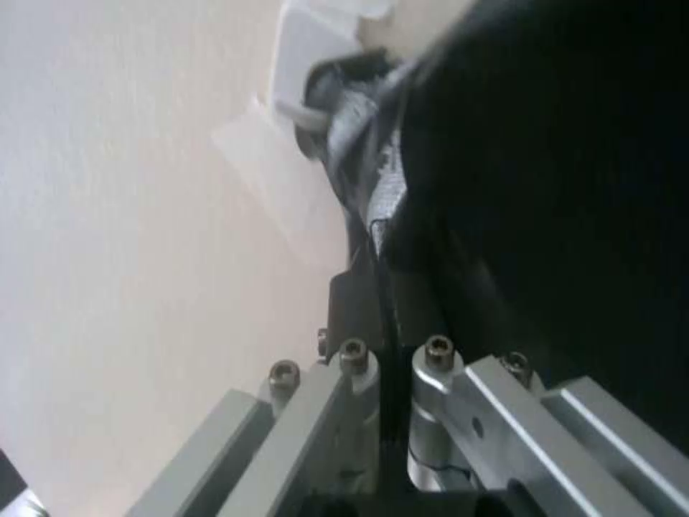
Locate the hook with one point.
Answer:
(308, 52)

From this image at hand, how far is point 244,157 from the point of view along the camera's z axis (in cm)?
23.8

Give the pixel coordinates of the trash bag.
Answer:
(385, 238)
